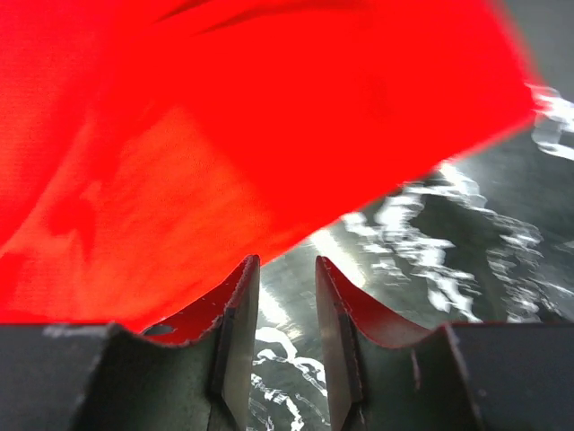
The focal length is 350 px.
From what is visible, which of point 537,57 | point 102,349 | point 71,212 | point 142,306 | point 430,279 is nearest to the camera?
point 102,349

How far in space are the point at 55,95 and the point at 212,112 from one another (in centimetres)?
11.1

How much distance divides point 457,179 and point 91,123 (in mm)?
228

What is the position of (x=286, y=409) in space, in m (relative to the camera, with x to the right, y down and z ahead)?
(-0.004, 0.166, 0.304)

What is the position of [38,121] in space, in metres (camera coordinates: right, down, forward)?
(-0.173, -0.067, 0.238)

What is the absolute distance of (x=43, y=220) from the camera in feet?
0.899

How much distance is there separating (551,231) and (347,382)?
0.585 ft

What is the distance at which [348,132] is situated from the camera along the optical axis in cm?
19.4

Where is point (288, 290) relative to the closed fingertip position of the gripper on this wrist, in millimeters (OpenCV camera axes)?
(0, 31, 100)

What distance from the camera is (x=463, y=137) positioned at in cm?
18.1

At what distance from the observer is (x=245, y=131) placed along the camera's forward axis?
208 millimetres

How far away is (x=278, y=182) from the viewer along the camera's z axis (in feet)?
0.710

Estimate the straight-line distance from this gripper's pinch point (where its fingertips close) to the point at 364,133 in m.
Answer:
0.090

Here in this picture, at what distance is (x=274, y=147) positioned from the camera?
207 mm

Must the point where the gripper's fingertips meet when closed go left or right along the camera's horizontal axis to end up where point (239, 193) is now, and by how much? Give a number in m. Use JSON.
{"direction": "left", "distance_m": 0.031}

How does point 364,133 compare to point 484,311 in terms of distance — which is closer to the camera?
point 364,133

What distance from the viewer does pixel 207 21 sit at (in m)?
0.187

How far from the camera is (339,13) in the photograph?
171 millimetres

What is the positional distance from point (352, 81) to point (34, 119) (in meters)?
0.216

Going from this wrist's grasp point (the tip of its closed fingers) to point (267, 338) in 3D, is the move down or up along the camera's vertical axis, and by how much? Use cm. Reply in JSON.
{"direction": "down", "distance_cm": 7.4}

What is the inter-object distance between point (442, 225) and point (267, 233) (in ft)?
0.354

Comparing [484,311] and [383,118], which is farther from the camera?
[484,311]

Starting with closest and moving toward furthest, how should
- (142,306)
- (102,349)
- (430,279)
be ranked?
(102,349), (430,279), (142,306)

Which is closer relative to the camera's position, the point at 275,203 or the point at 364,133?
the point at 364,133

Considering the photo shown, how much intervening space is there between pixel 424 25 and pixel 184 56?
0.128 metres

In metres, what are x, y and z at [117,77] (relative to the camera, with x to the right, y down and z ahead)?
(-0.106, -0.086, 0.212)

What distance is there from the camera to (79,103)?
225 mm
